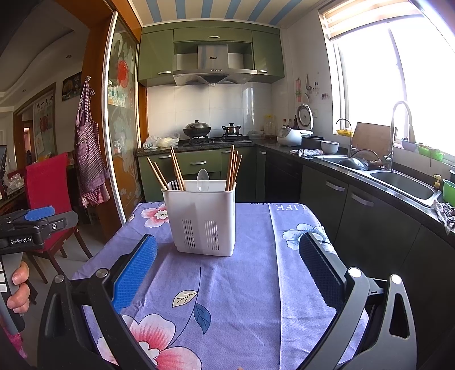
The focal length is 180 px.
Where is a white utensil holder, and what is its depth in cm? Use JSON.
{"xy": [201, 217], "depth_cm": 33.0}
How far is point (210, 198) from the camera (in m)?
0.311
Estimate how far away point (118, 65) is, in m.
1.047
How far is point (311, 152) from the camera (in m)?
1.050
